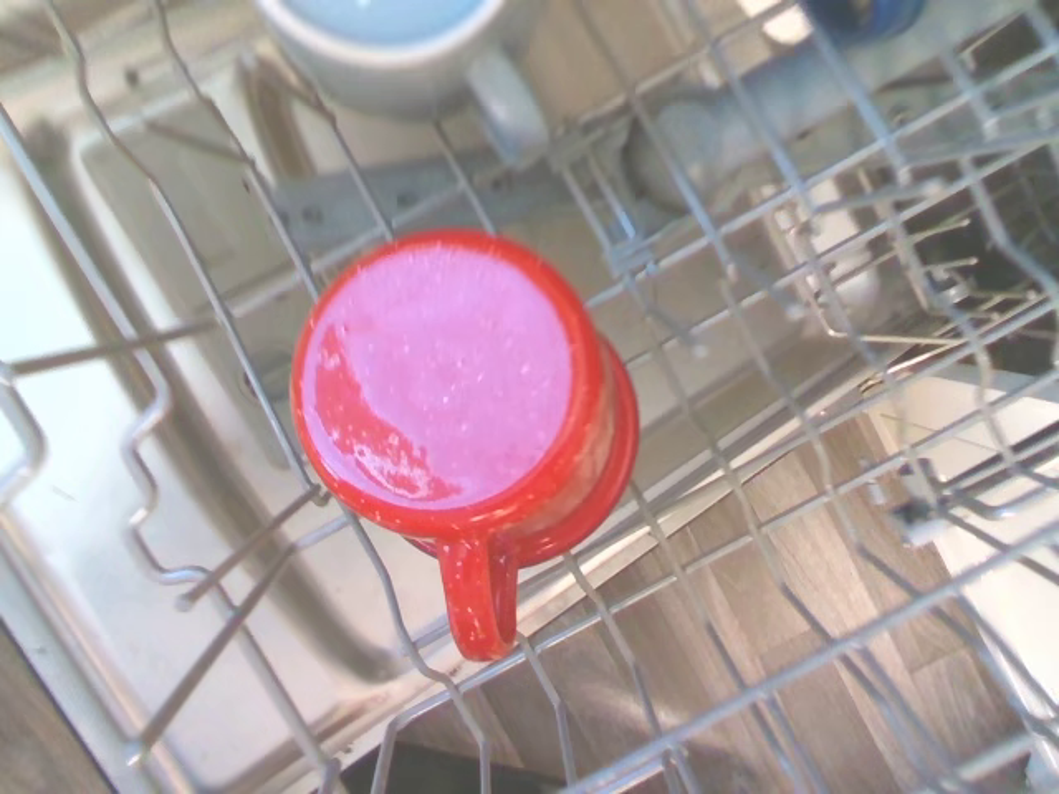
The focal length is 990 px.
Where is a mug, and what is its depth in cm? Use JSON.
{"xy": [459, 387], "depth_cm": 24.4}
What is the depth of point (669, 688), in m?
1.098
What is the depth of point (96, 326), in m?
0.570
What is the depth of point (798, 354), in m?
0.711
